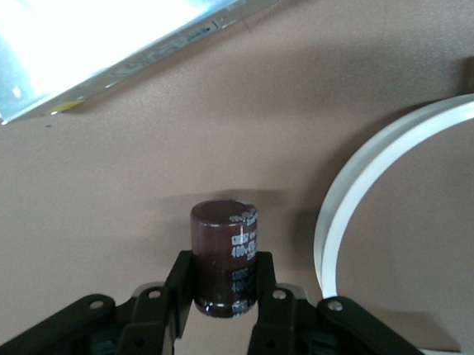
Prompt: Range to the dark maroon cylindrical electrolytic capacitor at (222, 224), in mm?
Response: Approx. 134 millimetres

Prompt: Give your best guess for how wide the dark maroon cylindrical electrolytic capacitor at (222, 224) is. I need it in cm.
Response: Approx. 3 centimetres

